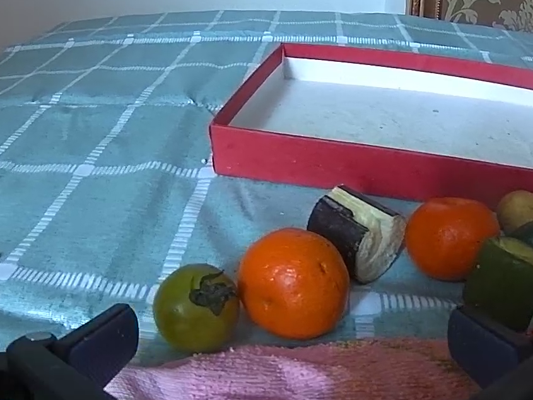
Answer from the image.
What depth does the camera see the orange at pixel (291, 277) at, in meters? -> 0.163 meters
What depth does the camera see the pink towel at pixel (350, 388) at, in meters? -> 0.140 meters
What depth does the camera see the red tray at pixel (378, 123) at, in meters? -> 0.343 meters
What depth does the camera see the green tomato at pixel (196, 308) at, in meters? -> 0.159 meters
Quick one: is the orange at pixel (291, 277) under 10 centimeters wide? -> yes
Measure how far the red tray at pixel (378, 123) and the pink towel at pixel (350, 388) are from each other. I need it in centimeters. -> 23.7 centimeters
